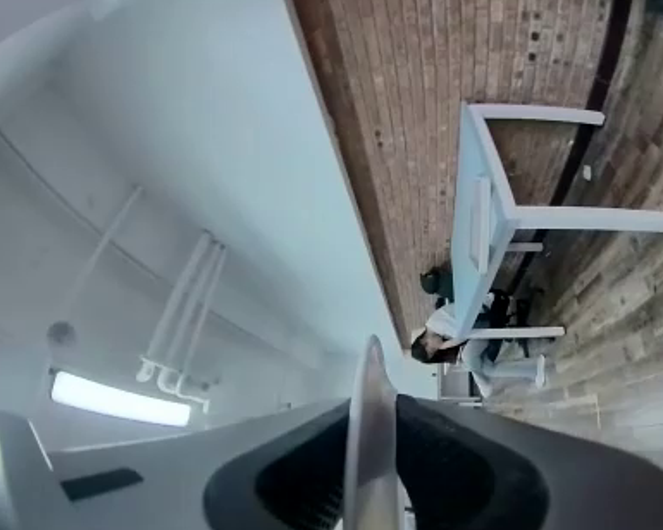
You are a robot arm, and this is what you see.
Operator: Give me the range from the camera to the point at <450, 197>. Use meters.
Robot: 1.58 m
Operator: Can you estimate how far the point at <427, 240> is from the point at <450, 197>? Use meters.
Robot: 0.49 m
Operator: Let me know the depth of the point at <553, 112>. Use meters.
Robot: 0.88 m
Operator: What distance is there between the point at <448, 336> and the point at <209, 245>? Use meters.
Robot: 2.16 m
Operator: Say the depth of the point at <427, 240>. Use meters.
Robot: 1.99 m
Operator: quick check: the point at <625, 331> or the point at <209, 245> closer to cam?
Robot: The point at <625, 331>
